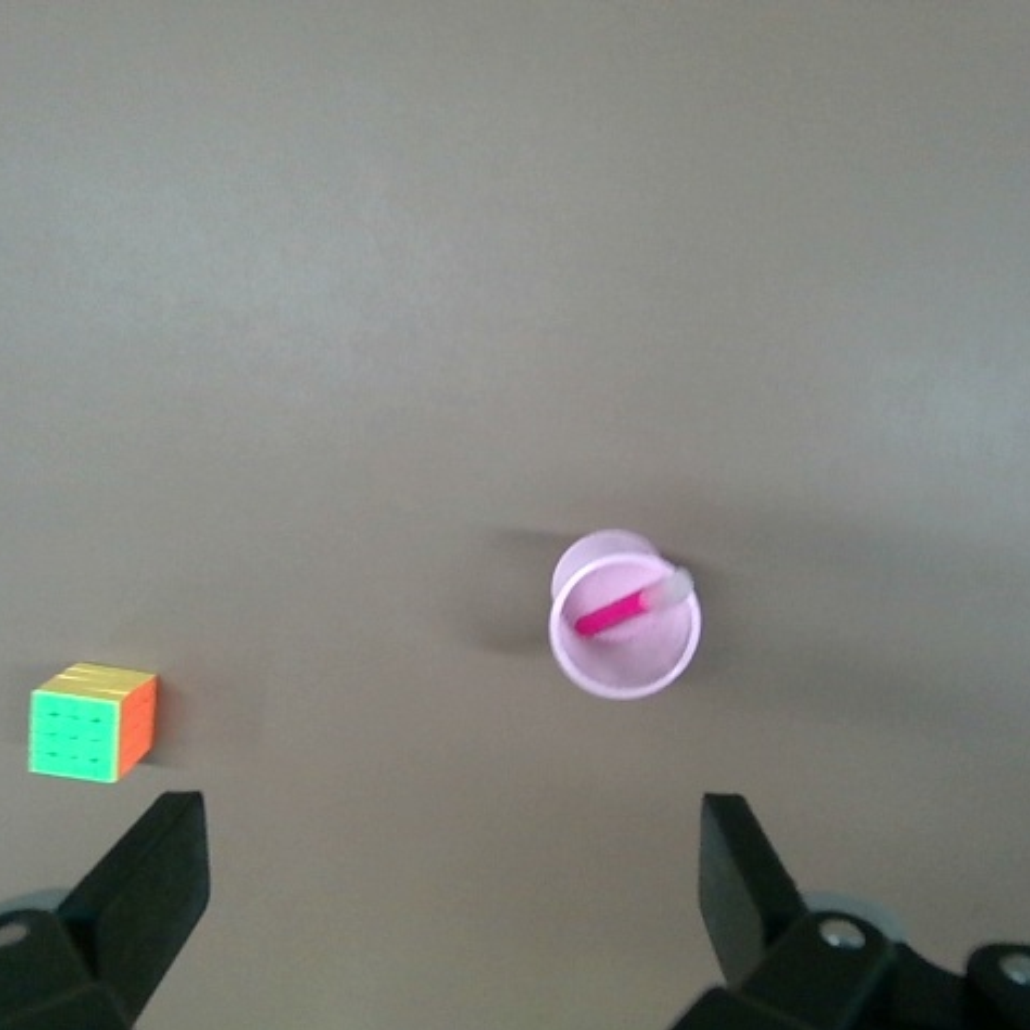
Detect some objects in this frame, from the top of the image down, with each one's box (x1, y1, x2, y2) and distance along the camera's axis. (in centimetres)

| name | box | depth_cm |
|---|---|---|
| pink plastic cup | [549, 529, 700, 700] | 56.6 |
| pink marker | [575, 568, 694, 638] | 50.0 |
| rubik's cube | [28, 664, 158, 783] | 56.8 |

